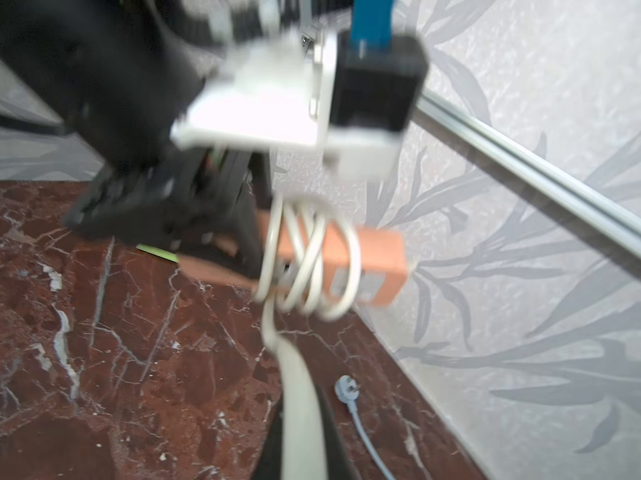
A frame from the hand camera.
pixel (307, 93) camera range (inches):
4
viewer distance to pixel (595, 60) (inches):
15
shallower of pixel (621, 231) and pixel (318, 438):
pixel (318, 438)
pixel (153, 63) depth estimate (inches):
4
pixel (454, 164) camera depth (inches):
19
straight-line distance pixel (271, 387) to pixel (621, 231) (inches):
19
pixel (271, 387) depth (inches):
16
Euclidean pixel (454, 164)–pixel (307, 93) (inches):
18
